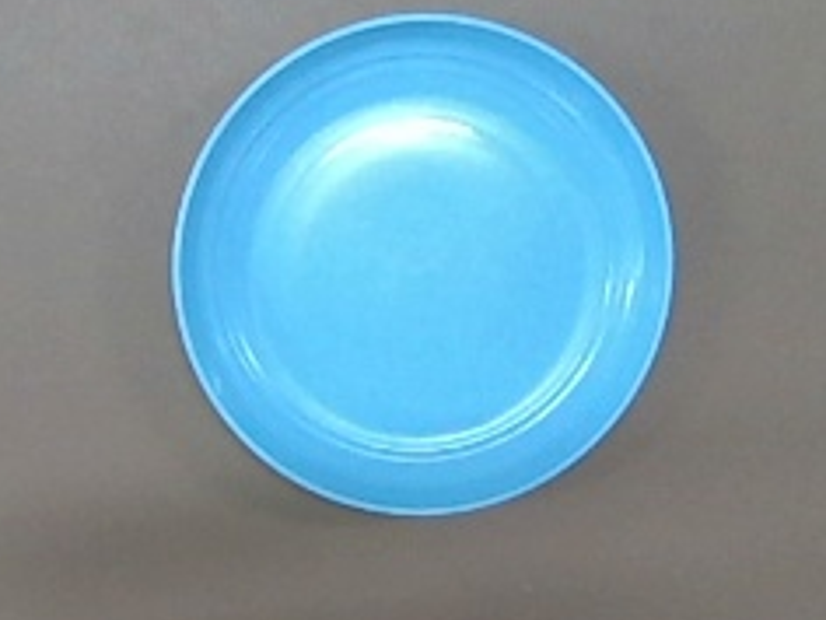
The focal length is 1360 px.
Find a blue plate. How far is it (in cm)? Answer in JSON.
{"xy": [425, 260], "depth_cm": 55.5}
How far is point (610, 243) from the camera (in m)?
0.548
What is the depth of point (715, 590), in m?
0.581
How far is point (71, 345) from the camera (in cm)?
56.5
